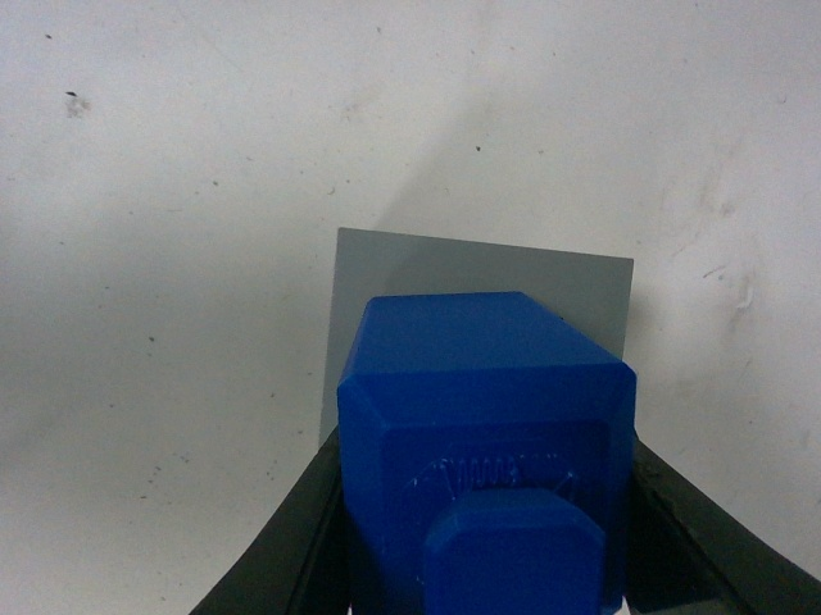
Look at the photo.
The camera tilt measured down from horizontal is 86°.
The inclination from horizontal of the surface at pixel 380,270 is 2°.
